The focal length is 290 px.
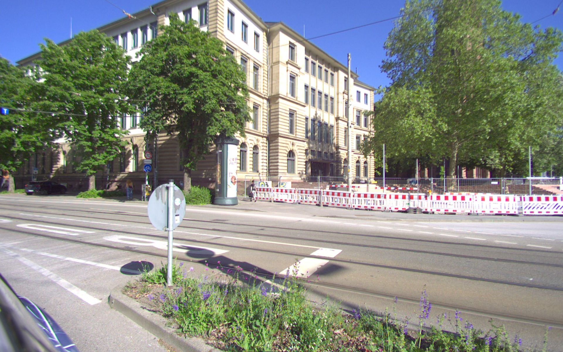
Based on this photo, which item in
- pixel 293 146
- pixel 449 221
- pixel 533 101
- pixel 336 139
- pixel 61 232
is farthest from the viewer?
pixel 336 139

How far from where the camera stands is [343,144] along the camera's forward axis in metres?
46.6

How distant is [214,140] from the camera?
2188cm

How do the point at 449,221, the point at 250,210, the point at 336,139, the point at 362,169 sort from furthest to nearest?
1. the point at 362,169
2. the point at 336,139
3. the point at 250,210
4. the point at 449,221

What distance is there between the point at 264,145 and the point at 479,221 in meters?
24.5

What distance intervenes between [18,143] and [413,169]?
76.4m

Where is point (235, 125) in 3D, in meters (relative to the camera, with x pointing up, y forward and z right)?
(3.21, 19.34, -2.78)

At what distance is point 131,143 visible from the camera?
107 ft

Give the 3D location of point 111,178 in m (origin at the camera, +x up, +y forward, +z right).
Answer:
(-0.36, 34.14, -19.28)

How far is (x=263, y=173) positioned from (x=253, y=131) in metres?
4.89

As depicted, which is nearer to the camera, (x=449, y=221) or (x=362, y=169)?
(x=449, y=221)

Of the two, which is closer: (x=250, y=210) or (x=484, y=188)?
(x=250, y=210)

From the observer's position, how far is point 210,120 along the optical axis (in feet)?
60.1

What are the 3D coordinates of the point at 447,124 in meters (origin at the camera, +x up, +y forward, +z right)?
(4.26, 25.64, 14.97)

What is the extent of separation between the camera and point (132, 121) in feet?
110

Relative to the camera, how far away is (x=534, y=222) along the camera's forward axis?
41.9 feet

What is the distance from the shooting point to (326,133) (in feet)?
145

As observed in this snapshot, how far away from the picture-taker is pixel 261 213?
50.4 ft

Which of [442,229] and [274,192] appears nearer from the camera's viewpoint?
[442,229]

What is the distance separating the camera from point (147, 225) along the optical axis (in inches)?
399

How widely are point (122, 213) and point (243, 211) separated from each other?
626 cm

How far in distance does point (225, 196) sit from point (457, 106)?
2239cm

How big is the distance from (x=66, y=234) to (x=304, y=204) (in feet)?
53.5
